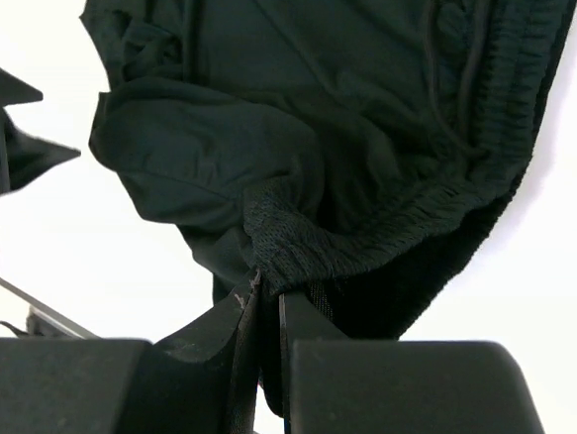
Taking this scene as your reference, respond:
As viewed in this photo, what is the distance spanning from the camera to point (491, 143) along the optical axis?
0.23 metres

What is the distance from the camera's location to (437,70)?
24.0 centimetres

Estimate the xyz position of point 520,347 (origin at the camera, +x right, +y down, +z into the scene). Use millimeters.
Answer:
(144, 81, 239)

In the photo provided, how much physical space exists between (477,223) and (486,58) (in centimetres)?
9.7

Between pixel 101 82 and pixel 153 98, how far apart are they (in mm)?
138

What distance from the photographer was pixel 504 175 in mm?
225

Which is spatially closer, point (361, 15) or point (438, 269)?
point (438, 269)

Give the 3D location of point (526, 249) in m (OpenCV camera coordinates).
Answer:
(0.144, 0.020, 0.233)

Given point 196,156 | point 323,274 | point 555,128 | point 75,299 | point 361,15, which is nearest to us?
point 323,274

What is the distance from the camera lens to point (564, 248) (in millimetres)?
223

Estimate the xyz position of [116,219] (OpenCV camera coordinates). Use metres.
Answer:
(-0.206, 0.003, 0.461)

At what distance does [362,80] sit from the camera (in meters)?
0.27

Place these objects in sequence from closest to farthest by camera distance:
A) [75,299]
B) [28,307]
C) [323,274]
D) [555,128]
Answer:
[323,274] < [555,128] < [75,299] < [28,307]

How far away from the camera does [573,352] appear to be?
224 mm

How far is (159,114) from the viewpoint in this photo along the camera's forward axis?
1.159ft

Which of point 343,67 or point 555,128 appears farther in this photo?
point 343,67

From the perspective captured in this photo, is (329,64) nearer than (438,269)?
No

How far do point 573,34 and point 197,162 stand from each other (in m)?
0.27

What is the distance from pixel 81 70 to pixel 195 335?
1.665 feet

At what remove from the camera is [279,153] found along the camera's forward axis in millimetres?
288

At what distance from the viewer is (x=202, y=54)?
36.0 cm

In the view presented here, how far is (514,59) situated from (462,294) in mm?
146

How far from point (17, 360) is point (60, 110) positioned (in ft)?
1.89
